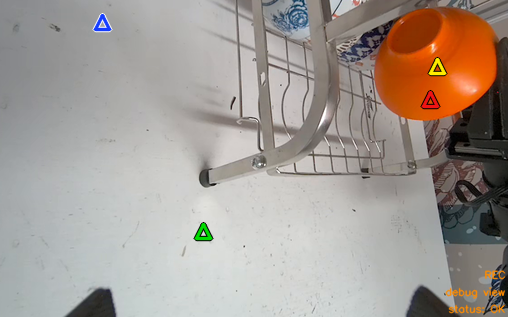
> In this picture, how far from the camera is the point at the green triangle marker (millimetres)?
Roughly 285 millimeters
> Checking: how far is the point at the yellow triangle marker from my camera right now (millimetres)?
Roughly 249 millimeters
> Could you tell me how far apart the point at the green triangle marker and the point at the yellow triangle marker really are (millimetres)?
Roughly 245 millimeters
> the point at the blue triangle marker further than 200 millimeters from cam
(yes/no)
Yes
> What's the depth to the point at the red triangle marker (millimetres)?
Roughly 266 millimeters
